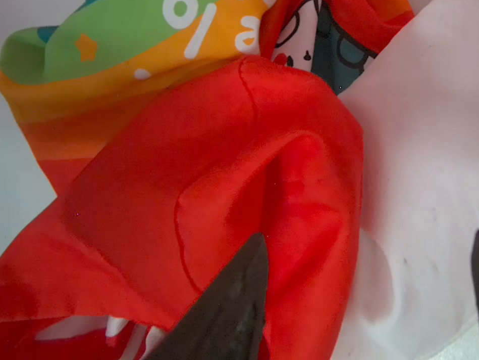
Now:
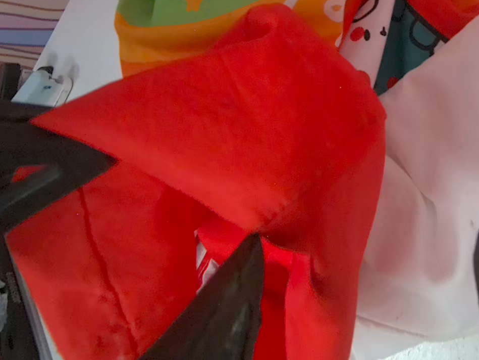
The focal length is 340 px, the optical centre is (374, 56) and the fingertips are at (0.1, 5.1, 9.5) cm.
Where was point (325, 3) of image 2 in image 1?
[235, 37]
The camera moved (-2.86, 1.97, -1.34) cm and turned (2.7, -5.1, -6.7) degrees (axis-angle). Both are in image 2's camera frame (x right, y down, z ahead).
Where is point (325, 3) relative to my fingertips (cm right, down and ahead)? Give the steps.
In image 1: (235, 37)
Lens distortion: small
Without the rotation = (235, 37) rotated by (-2.7, 5.1, 6.7) degrees = (272, 40)
Disparity in x = 272 − 325 = -53 px
Pixels from centre = 272 − 374 = -102 px
Depth = (focal length × move right − pixels from centre × move ahead) / disparity = (340 × (-2.86) − (-102) × (-1.34)) / (-53) = (-972.4 − 136.68) / (-53) = -1109.08 / (-53) = 20.9 cm
Right of the camera ≈ -3.0 cm
Down from the camera ≈ -3.1 cm
Offset = (right, down, depth) − fingertips = (-3.0, -3.1, 20.9) − (0.1, 5.1, 9.5) = (-3.1, -8.2, 11.4) cm
Between the fingers? no
